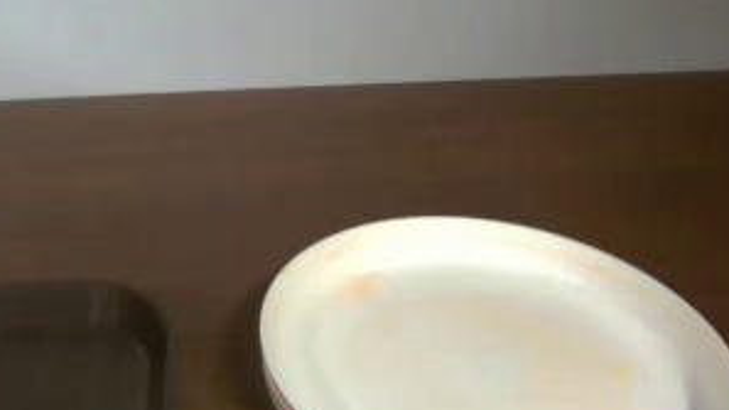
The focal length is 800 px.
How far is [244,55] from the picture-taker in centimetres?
60.6

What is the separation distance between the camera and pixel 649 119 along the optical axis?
60.1 centimetres

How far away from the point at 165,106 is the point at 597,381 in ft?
1.216

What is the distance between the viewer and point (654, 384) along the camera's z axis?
35.4 centimetres

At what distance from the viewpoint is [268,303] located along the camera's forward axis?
35.2 cm

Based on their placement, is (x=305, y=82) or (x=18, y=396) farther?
(x=305, y=82)

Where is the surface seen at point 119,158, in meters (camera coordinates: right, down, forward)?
(-0.166, -0.031, 0.517)

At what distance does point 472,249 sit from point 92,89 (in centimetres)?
34.0

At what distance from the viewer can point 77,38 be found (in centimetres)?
57.3

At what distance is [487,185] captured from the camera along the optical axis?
50.9cm

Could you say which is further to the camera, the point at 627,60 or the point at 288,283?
the point at 627,60

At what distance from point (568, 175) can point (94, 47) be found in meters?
0.349

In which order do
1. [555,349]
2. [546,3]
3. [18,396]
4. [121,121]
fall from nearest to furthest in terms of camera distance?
[18,396] < [555,349] < [121,121] < [546,3]

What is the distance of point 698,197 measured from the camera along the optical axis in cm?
51.0

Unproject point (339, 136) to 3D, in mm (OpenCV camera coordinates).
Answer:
(-19, -48, 557)

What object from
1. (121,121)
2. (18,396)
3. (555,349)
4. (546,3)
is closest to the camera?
(18,396)

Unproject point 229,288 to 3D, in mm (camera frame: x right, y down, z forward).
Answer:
(-70, 42, 403)

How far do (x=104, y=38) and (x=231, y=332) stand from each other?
1.002 feet

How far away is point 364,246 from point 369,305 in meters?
0.030

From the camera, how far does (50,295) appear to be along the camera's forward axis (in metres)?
0.368

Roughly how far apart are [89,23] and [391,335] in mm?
351

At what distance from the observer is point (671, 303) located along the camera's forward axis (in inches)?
14.54

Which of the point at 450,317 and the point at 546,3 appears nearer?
the point at 450,317
